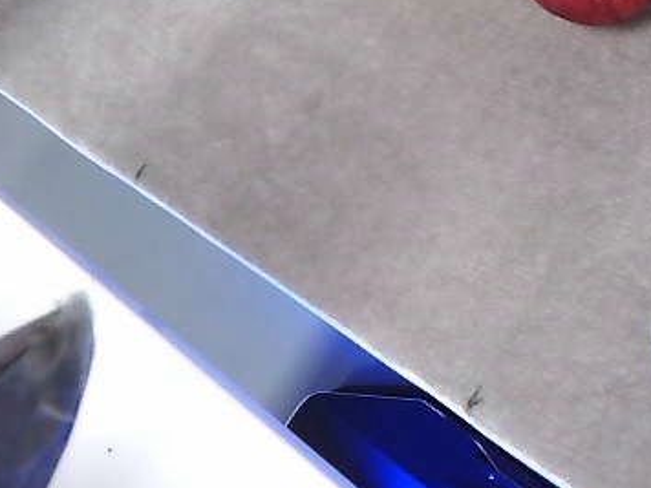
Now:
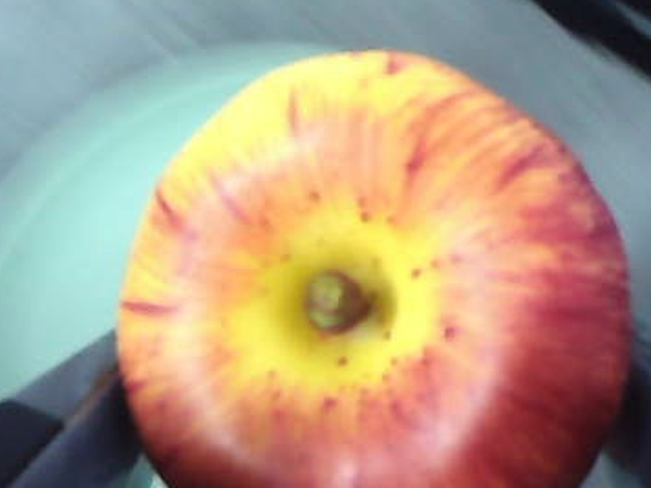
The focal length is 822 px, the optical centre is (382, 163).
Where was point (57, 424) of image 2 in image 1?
on the gripper
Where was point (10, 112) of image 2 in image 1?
out of view
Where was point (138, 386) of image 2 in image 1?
moved
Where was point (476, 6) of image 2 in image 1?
out of view
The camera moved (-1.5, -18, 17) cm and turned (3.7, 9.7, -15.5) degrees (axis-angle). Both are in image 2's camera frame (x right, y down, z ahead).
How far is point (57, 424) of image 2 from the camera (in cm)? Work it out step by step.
Match in image 1: it moves with the camera, so can't triangulate
Estimated depth: about 10.4 cm
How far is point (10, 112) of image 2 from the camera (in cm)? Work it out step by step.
Match in image 1: out of view, so can't triangulate
Estimated depth: about 34.7 cm
